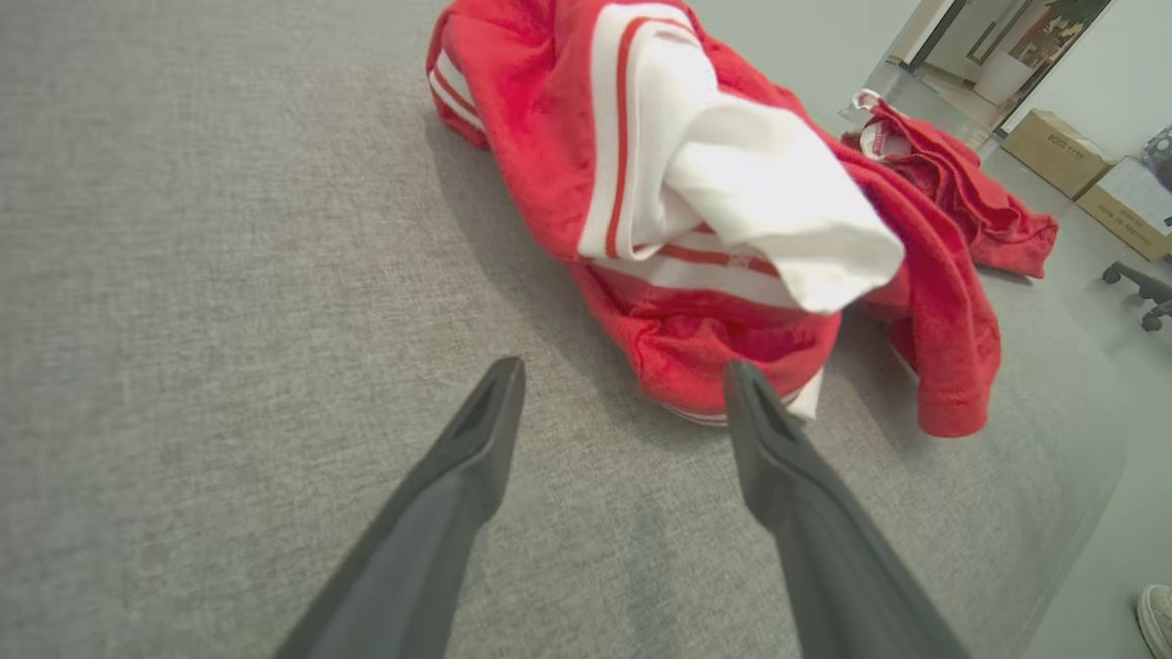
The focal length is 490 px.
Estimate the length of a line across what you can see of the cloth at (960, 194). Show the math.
Real size ~ 17.4 cm
Endpoints: (870, 120), (1043, 263)
Apparent size = sqrt((1043 - 870)**2 + (263 - 120)**2) = 224 px
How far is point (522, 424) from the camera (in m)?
0.13
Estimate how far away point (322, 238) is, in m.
0.14
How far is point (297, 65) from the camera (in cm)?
19.1
